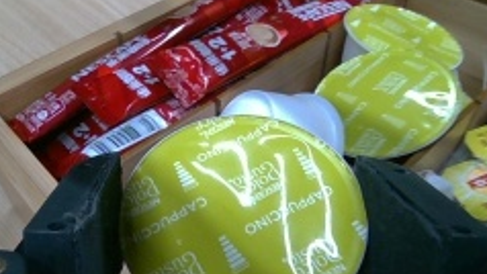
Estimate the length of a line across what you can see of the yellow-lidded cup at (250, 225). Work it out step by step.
True size: about 4.5 cm
Edge pixels: (123, 225), (365, 225)
Size in the image = 365 - 123 = 242 px
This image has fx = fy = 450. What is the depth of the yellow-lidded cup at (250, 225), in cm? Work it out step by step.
Distance from the camera = focal length * true size / size in the image = 450 * 4.5 / 242 = 8.4 cm
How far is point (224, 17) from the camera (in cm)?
21.6
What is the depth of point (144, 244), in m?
0.084
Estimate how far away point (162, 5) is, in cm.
22.7
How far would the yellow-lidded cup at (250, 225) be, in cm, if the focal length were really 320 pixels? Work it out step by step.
Distance from the camera = focal length * true size / size in the image = 320 * 4.5 / 242 = 6.0 cm
